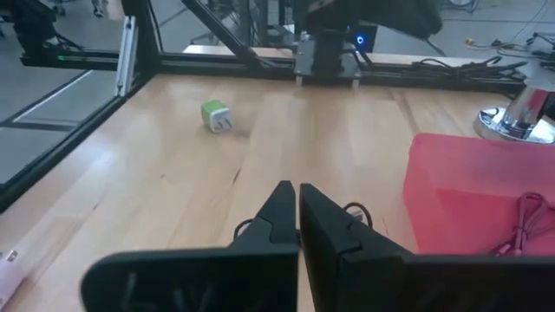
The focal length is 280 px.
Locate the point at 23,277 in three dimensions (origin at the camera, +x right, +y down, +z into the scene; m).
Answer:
(-0.215, 0.102, 0.237)

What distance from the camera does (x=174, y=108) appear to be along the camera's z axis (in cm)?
46.8

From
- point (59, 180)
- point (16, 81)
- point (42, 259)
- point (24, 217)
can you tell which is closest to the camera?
point (42, 259)

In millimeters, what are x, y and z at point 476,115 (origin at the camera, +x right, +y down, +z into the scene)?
(327, -68, 465)

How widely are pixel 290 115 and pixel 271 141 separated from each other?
7.9 cm

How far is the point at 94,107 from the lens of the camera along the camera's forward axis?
1.508 ft

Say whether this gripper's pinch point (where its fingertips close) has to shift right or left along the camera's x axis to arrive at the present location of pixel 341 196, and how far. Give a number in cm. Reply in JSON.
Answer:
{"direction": "right", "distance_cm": 5.9}

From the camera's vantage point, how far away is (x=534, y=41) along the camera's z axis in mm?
3629

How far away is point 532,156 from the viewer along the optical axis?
0.287 m

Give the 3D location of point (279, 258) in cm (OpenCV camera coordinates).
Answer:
(0.0, 1.3, 3.6)

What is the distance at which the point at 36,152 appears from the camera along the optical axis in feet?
1.201

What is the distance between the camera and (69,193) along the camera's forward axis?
31.3cm

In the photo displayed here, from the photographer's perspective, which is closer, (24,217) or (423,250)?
(423,250)

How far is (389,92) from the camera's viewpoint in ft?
1.742

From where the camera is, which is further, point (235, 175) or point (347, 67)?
point (347, 67)

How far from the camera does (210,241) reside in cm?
26.7

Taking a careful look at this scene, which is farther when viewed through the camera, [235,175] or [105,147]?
[105,147]

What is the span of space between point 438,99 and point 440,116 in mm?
68

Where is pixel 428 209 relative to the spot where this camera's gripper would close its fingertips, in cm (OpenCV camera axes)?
(11.9, 2.7, 13.5)

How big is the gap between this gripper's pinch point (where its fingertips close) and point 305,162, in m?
0.256

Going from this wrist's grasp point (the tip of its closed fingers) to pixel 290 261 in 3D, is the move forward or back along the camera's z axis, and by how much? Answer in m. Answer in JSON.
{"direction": "back", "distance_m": 0.073}

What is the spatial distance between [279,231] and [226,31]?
529 mm

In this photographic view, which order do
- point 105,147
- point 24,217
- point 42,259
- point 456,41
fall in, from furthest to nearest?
point 456,41 > point 105,147 > point 24,217 > point 42,259

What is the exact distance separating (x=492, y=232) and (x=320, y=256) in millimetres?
291

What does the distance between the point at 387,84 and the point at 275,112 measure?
24.3cm

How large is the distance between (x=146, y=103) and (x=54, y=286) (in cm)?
32.1

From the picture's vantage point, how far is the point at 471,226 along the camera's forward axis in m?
0.286
